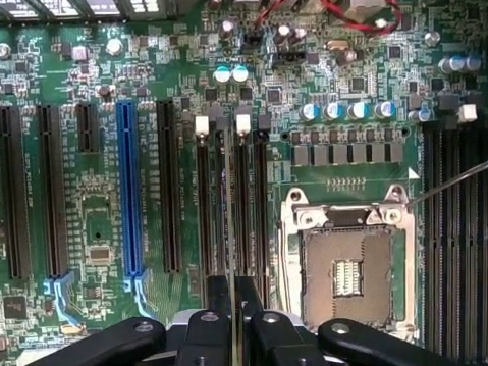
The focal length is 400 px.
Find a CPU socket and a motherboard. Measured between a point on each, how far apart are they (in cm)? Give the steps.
CPU socket: at (348, 262), depth ~ 22.1 cm
Motherboard: at (99, 79), depth ~ 21.2 cm
Difference across the image ~ 16.8 cm
Depth difference = 22.1 - 21.2 = 0.9 cm
Straight-line distance = sqrt(difference across the image**2 + depth difference**2) = sqrt(16.8**2 + 0.9**2) = 16.8 cm
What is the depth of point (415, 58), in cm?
21.7
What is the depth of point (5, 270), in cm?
21.7
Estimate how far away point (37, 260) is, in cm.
21.5
